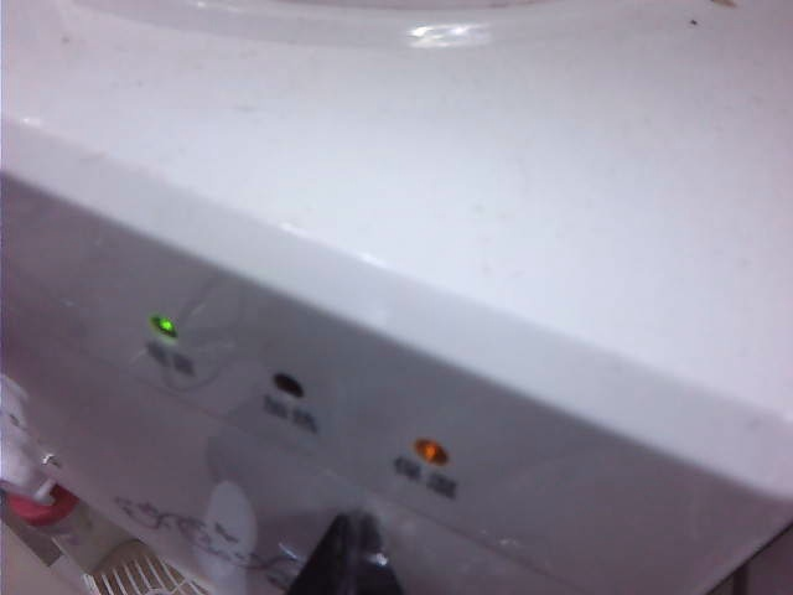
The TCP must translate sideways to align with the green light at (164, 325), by 31 millimetres left.
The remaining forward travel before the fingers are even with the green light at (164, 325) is 14 millimetres.
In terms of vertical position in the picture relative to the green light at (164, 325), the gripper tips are further down.
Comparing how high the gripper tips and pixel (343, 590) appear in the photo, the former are higher.
